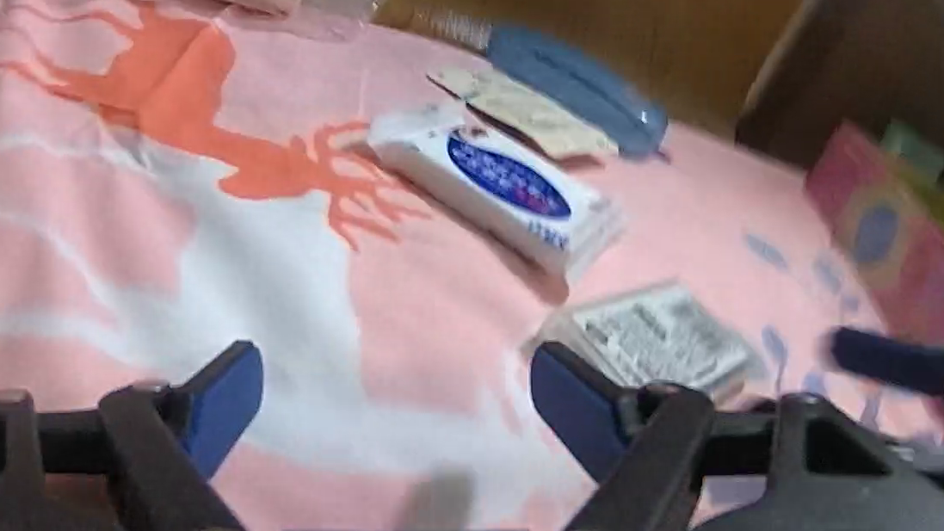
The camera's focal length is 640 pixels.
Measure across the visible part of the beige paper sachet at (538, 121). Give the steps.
Physical size ≈ 11.0 cm
Opposite edges: (452, 68), (603, 161)
Size in the image = √((603 - 452)² + (161 - 68)²) = 177 px
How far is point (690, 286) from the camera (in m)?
0.273
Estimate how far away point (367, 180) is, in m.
0.249
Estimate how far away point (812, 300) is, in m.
0.309
